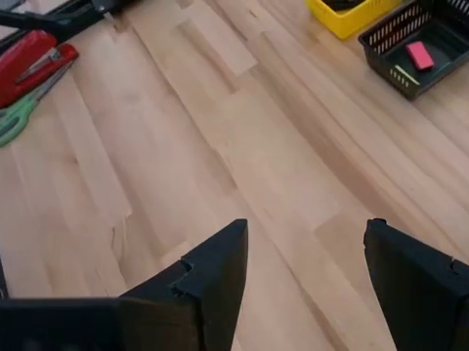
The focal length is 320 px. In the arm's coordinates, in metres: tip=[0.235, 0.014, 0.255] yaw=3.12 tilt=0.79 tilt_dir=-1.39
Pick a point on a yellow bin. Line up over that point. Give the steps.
Yellow bin: pixel (344, 22)
Where the gripper would land: (337, 290)
Offset right in the image ≈ 0.036 m
Offset up in the image ≈ 0.358 m
Image right, in the arm's axes = (cos(yaw), sin(yaw)) = (cos(3.12), sin(3.12)) = (-1.000, 0.022)
Image up, in the arm's axes = (-sin(yaw), cos(yaw)) = (-0.022, -1.000)
Move = offset right × image right + offset up × image up = 0.036 × (-1.000, 0.022) + 0.358 × (-0.022, -1.000) = (-0.044, -0.357) m
New position = tip + move = (0.235, 0.014) + (-0.044, -0.357) = (0.191, -0.343) m
Distance to move = √((-0.044)² + (-0.357)²) = 0.360 m
Lined up before the move (within 0.02 m)? 0.360 ≥ 0.02, so no
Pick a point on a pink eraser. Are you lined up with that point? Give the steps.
Pink eraser: pixel (417, 53)
Where the gripper would land: (337, 290)
Offset right in the image ≈ 0.134 m
Offset up in the image ≈ 0.315 m
Image right, in the arm's axes = (cos(yaw), sin(yaw)) = (cos(3.12), sin(3.12)) = (-1.000, 0.022)
Image up, in the arm's axes = (-sin(yaw), cos(yaw)) = (-0.022, -1.000)
Move = offset right × image right + offset up × image up = 0.134 × (-1.000, 0.022) + 0.315 × (-0.022, -1.000) = (-0.141, -0.312) m
New position = tip + move = (0.235, 0.014) + (-0.141, -0.312) = (0.094, -0.298) m
Distance to move = √((-0.141)² + (-0.312)²) = 0.342 m
Lined up (within 0.02 m)? 0.342 ≥ 0.02, so no
